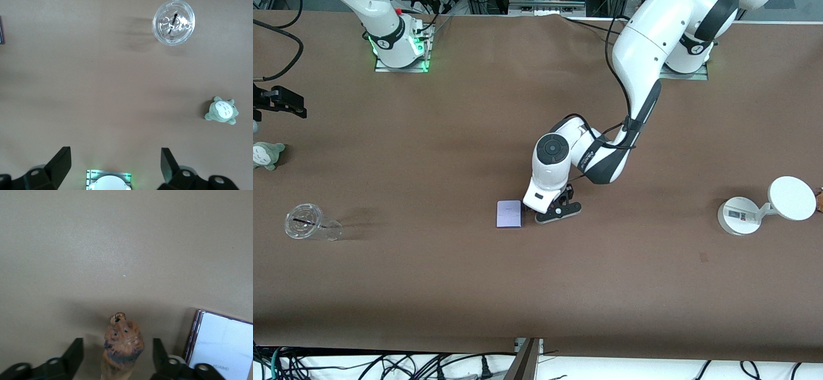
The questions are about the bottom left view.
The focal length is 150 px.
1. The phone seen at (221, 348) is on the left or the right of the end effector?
right
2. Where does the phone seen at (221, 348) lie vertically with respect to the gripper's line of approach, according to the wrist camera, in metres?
0.011 m down
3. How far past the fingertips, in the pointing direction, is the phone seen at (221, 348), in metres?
around 0.012 m
